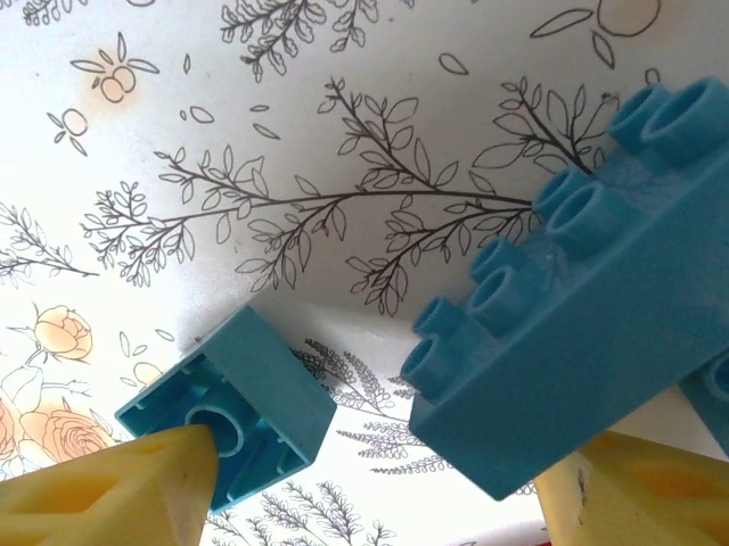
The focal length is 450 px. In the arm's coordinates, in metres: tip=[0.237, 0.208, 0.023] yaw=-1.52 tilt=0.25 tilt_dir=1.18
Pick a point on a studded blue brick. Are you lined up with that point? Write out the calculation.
Studded blue brick: at (242, 386)
Spot straight below the gripper: (385, 404)
Gap right in the image ≈ -0.024 m
Gap up in the image ≈ 0.015 m
Image right, in the arm's axes = (cos(yaw), sin(yaw)) = (cos(-1.52), sin(-1.52)) = (0.051, -0.999)
Image up, in the arm's axes = (-sin(yaw), cos(yaw)) = (0.999, 0.051)
Move = gap right * image right + gap up * image up = -0.024 * (0.051, -0.999) + 0.015 * (0.999, 0.051) = (0.014, 0.025) m
Target = tip + move = (0.237, 0.208) + (0.014, 0.025) = (0.251, 0.233) m
Distance to move = sqrt(0.014^2 + 0.025^2) = 0.029 m
Lined up (within 0.02 m)? 0.029 >= 0.02, so no
